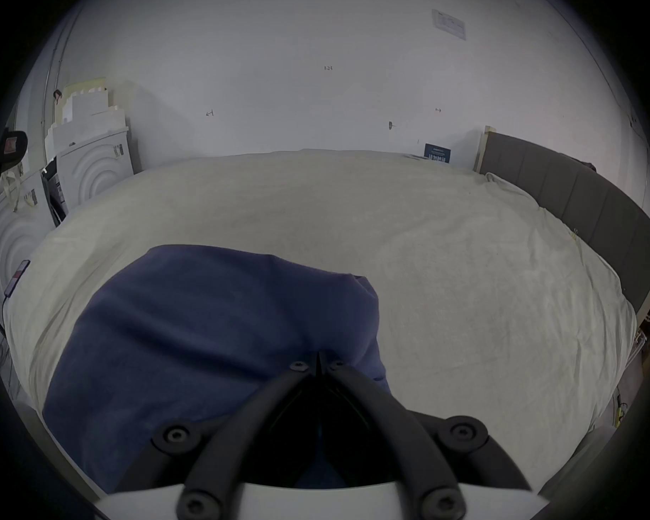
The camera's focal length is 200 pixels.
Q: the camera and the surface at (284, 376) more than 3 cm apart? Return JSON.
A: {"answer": true}
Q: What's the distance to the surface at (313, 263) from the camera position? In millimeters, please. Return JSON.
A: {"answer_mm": 201}
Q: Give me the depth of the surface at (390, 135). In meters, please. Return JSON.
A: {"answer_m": 0.917}
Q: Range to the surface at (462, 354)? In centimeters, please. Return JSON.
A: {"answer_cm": 12.8}
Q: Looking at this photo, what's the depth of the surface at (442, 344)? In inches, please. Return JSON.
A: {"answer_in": 5.4}
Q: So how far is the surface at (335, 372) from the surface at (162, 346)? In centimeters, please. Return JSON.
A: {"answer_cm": 12.1}
